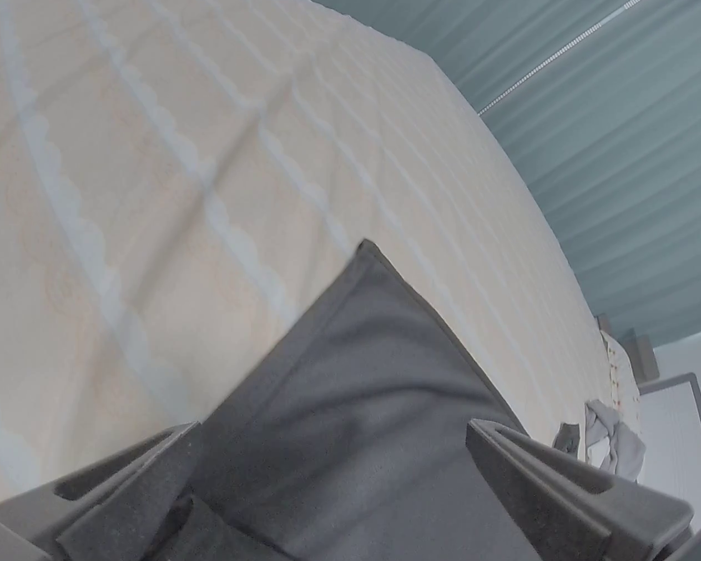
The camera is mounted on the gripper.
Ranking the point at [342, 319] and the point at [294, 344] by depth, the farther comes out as the point at [342, 319].
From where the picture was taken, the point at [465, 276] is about 32.3 centimetres away.
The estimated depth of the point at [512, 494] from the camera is 6.2 centimetres.
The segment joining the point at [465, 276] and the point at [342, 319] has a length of 20.2 centimetres.
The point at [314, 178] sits 22.0 centimetres from the camera.
